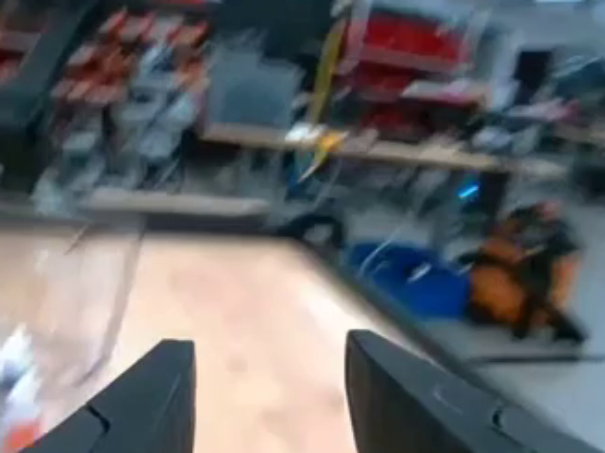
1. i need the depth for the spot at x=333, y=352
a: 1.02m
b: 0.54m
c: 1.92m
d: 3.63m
b
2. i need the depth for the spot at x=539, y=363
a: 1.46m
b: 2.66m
b
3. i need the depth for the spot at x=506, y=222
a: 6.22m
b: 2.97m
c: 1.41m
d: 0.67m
b
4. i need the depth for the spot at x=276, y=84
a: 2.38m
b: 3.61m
a
